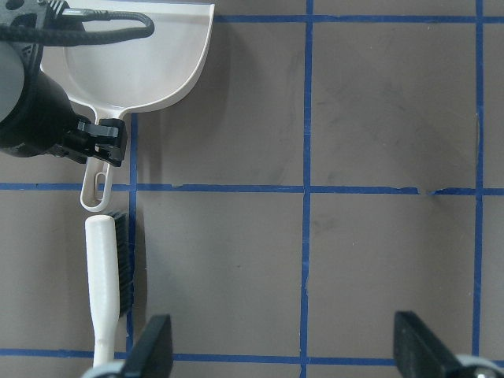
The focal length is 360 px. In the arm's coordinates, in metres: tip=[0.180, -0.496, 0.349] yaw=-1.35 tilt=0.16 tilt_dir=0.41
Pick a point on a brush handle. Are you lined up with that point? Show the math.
Brush handle: pixel (100, 226)
Going straight down, the gripper lands at: (271, 246)
Offset right in the image ≈ -0.215 m
Offset up in the image ≈ 0.033 m
Image right, in the arm's axes = (cos(yaw), sin(yaw)) = (cos(-1.35), sin(-1.35)) = (0.219, -0.976)
Image up, in the arm's axes = (-sin(yaw), cos(yaw)) = (0.976, 0.219)
Move = offset right * image right + offset up * image up = -0.215 * (0.219, -0.976) + 0.033 * (0.976, 0.219) = (-0.015, 0.217) m
Target = tip + move = (0.180, -0.496) + (-0.015, 0.217) = (0.165, -0.279) m
Length of the move = sqrt((-0.015)^2 + 0.217^2) = 0.218 m
Lined up (within 0.02 m)? 0.218 >= 0.02, so no
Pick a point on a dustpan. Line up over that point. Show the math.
Dustpan: pixel (146, 74)
Going straight down, the gripper lands at: (271, 246)
Offset right in the image ≈ -0.172 m
Offset up in the image ≈ 0.244 m
Image right, in the arm's axes = (cos(yaw), sin(yaw)) = (cos(-1.35), sin(-1.35)) = (0.219, -0.976)
Image up, in the arm's axes = (-sin(yaw), cos(yaw)) = (0.976, 0.219)
Move = offset right * image right + offset up * image up = -0.172 * (0.219, -0.976) + 0.244 * (0.976, 0.219) = (0.200, 0.221) m
Target = tip + move = (0.180, -0.496) + (0.200, 0.221) = (0.380, -0.275) m
Length of the move = sqrt(0.200^2 + 0.221^2) = 0.298 m
Already lined up (within 0.02 m)? 0.298 >= 0.02, so no
